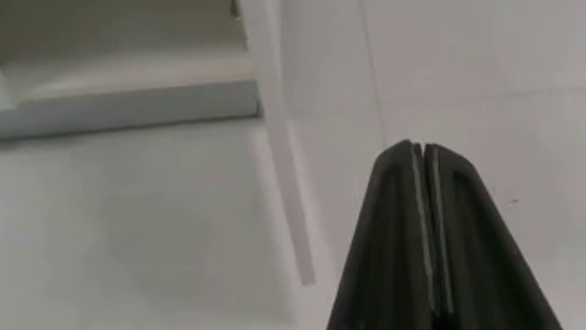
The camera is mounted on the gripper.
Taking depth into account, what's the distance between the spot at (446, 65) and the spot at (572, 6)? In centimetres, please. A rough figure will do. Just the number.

34

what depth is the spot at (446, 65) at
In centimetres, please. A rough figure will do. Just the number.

112

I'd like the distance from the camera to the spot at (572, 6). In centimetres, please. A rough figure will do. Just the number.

119

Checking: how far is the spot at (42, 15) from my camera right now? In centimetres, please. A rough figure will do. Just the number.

110

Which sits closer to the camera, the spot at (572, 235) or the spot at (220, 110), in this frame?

spot at (572, 235)

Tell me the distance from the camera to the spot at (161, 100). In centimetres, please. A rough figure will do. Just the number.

105

